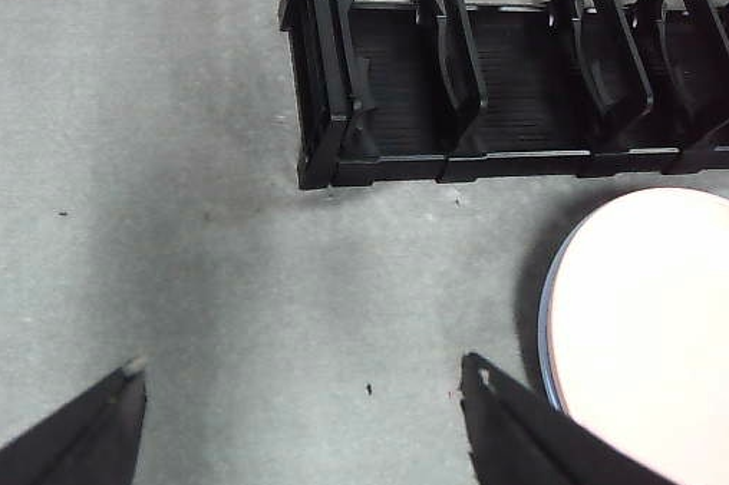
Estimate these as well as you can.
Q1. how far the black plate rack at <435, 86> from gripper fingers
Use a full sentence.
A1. The black plate rack at <435, 86> lies roughly 30.9 centimetres from the fingertips.

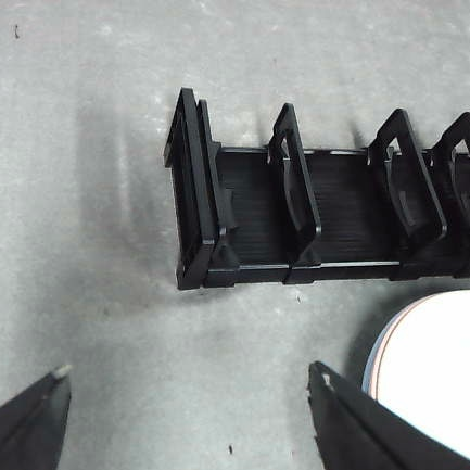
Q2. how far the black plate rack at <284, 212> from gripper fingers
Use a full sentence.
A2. The black plate rack at <284, 212> lies roughly 28.5 centimetres from the fingertips.

